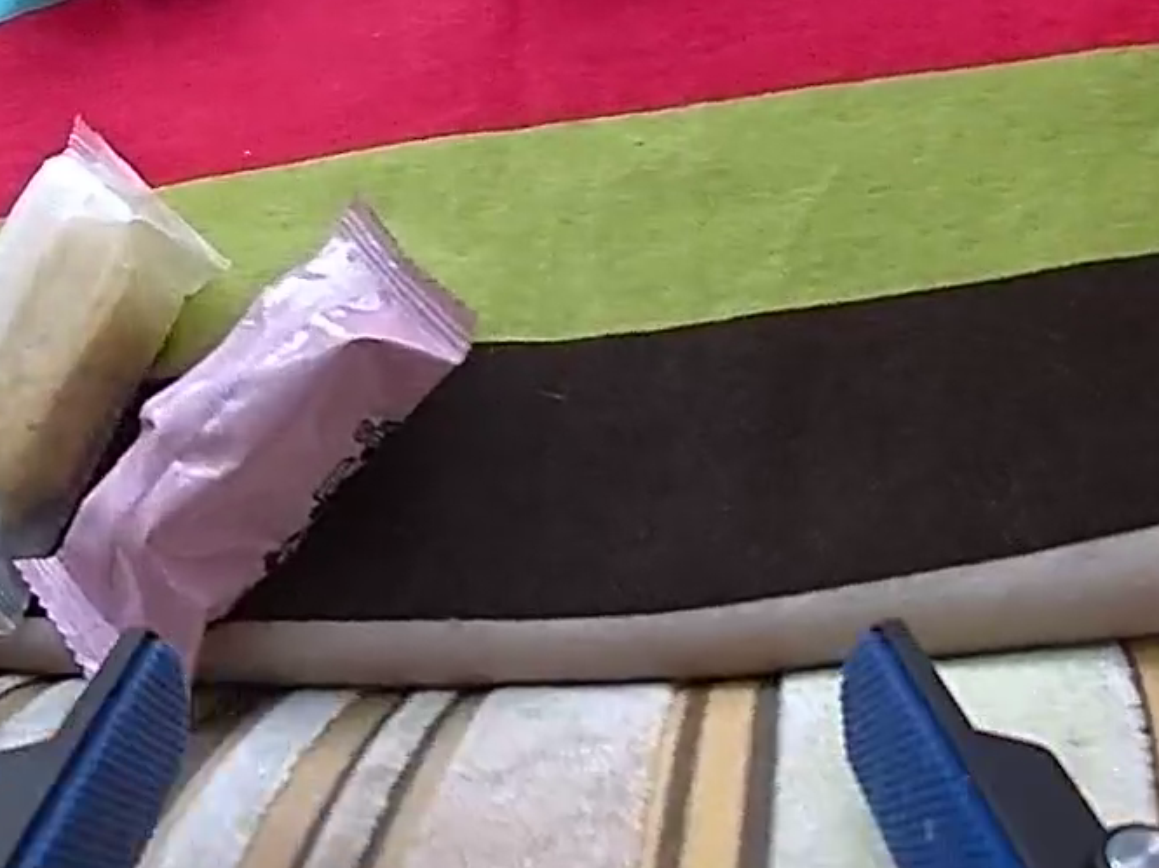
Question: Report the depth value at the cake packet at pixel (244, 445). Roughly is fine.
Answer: around 15 centimeters

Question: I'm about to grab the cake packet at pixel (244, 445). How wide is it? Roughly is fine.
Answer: around 3 centimeters

